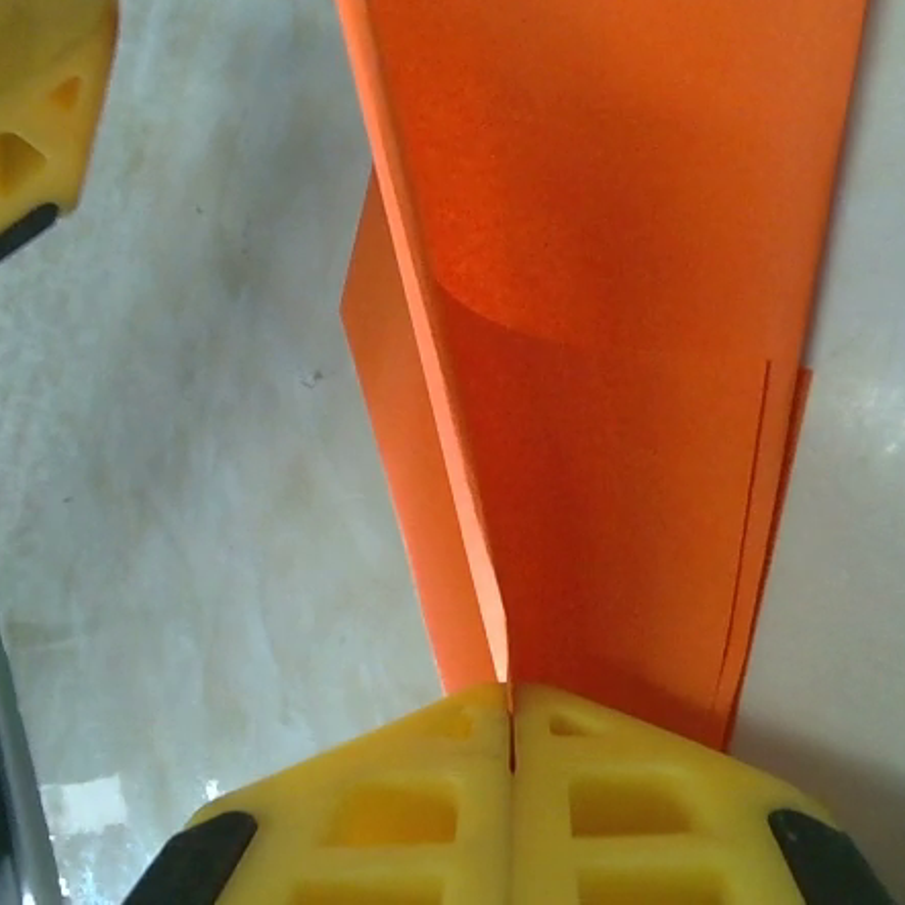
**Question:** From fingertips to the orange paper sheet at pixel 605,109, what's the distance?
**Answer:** 8.1cm

